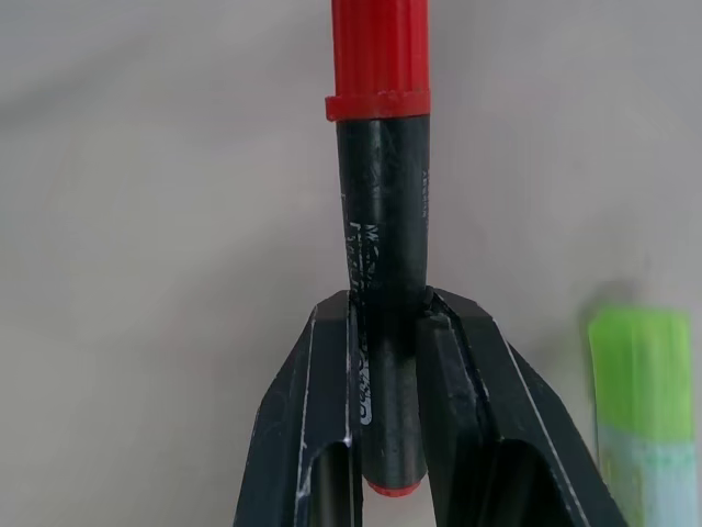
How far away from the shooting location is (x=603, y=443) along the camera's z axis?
0.463ft

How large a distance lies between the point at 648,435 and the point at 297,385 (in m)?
0.131

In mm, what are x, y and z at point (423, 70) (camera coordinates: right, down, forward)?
(14, -33, 74)

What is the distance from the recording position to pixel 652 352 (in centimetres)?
13.3

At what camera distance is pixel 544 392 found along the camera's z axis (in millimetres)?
63

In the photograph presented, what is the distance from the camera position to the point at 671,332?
5.34 inches

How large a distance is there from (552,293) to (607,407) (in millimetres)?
42

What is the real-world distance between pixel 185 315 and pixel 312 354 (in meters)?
0.062

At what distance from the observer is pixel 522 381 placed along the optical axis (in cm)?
6.4

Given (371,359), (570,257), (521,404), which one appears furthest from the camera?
(570,257)

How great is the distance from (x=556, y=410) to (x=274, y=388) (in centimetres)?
4.1

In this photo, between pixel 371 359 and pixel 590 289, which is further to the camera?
pixel 590 289

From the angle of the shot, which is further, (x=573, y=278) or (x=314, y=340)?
(x=573, y=278)

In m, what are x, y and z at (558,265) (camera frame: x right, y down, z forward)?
(0.069, 0.001, 0.138)

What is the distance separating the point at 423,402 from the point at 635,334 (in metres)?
0.095

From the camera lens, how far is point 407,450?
98 mm

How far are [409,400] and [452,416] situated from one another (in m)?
0.034

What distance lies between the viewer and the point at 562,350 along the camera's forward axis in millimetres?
139

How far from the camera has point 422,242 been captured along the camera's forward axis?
0.275ft

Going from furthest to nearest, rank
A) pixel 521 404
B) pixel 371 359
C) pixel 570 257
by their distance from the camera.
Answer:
1. pixel 570 257
2. pixel 371 359
3. pixel 521 404

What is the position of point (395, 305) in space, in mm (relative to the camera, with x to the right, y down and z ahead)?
(10, 8, 85)

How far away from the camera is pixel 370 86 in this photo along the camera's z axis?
0.234ft

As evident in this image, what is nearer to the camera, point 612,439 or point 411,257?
point 411,257
